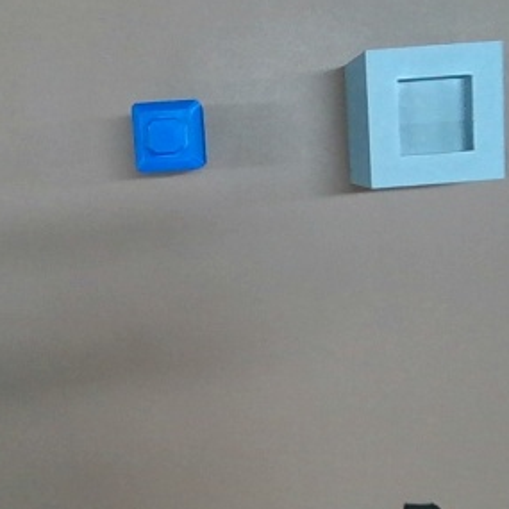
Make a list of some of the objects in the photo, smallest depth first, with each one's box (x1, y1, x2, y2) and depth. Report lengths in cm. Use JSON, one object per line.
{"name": "blue cube", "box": [130, 100, 207, 173], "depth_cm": 44.5}
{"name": "blue cube", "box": [345, 41, 505, 189], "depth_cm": 46.0}

